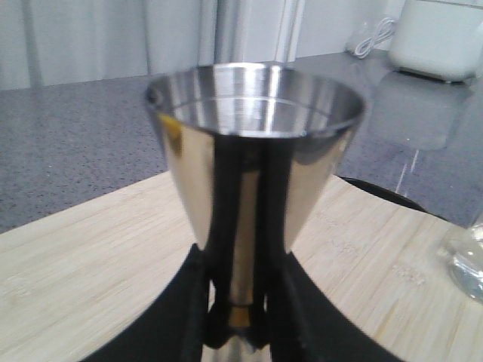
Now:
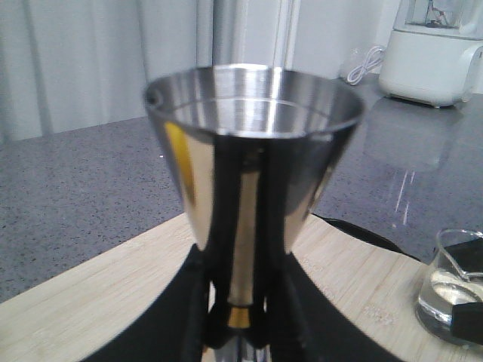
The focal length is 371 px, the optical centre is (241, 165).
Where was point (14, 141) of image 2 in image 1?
[0, 90]
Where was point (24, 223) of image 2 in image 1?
[5, 169]
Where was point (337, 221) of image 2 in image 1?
[354, 180]
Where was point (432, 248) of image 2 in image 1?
[456, 212]
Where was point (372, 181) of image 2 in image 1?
[387, 146]
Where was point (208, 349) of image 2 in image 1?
on the gripper
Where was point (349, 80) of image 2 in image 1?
[356, 53]
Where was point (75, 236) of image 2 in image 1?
[62, 184]
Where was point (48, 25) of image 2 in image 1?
out of view
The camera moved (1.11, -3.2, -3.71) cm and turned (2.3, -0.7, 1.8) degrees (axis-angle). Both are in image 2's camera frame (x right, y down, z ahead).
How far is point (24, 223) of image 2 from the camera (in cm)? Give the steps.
In image 1: (5, 169)
Lens distortion: small
Without the rotation = (5, 169) rotated by (-2.3, 0.7, -1.8) degrees = (11, 191)
Disparity in y = 191 - 223 = -32 px
Pixels from centre = 191 - 165 = 26 px
Depth = (focal length * move down - pixels from centre * move ahead) / disparity = (371 * (-3.2) - 26 * (-3.71)) / (-32) = (-1187.2 - (-96.46)) / (-32) = -1090.74 / (-32) = 34.1 cm
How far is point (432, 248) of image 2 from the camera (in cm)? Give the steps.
In image 1: (456, 212)
Lens distortion: small
Without the rotation = (456, 212) rotated by (-2.3, 0.7, -1.8) degrees = (465, 221)
Disparity in x = 465 - 432 = 33 px
Pixels from centre = 465 - 241 = 224 px
Depth = (focal length * move right - pixels from centre * move ahead) / disparity = (371 * 1.11 - 224 * (-3.71)) / 33 = (411.81 - (-831.04)) / 33 = 1242.85 / 33 = 37.7 cm
